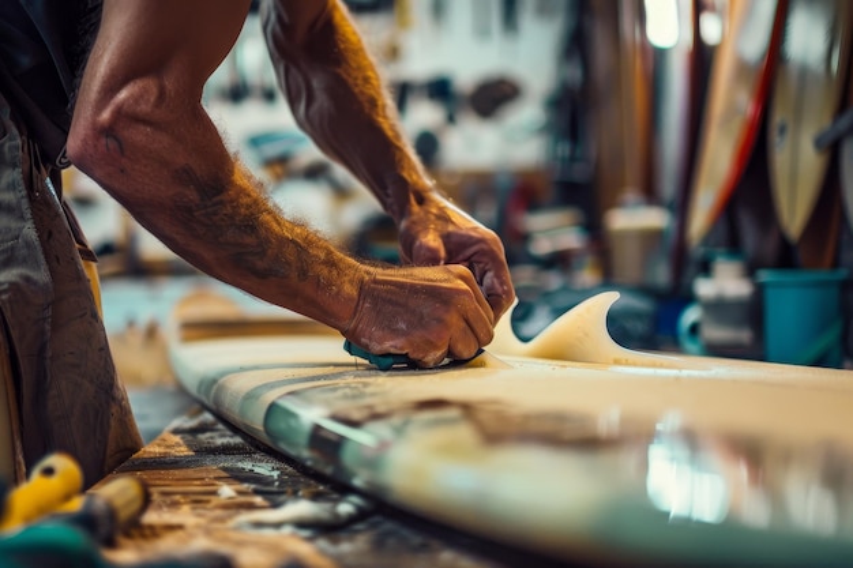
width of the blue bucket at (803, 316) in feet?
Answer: 0.9 ft or so.
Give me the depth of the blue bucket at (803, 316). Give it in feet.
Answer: It's 11.1 ft away.
